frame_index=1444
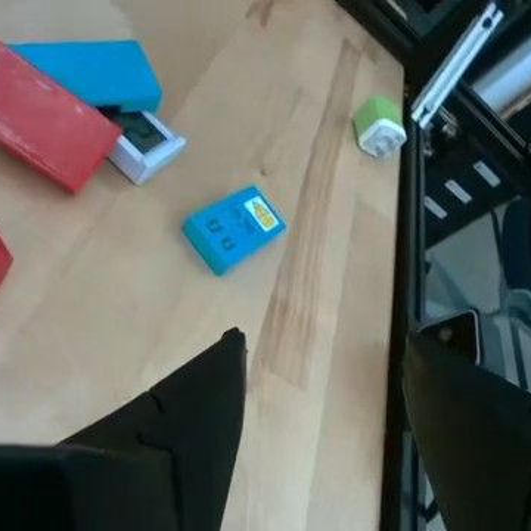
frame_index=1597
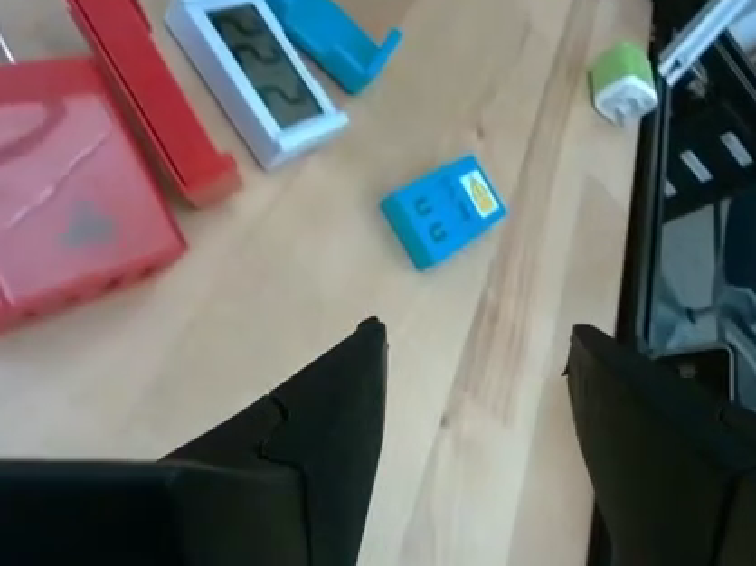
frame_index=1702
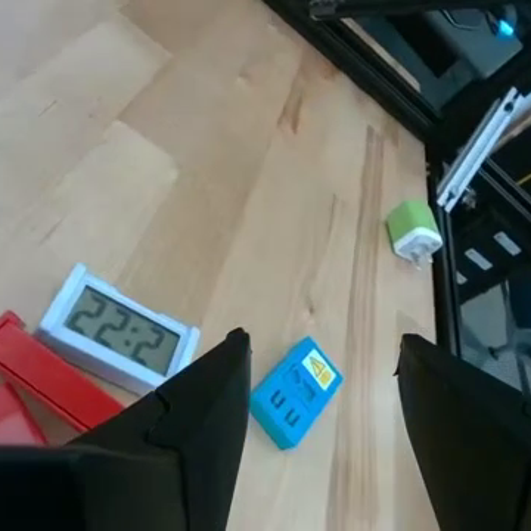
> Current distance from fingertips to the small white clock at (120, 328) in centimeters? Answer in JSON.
{"estimate_cm": 12.2}
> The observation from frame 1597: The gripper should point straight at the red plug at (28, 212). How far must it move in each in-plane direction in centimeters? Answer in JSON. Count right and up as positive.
{"right_cm": -9.6, "up_cm": 1.9}
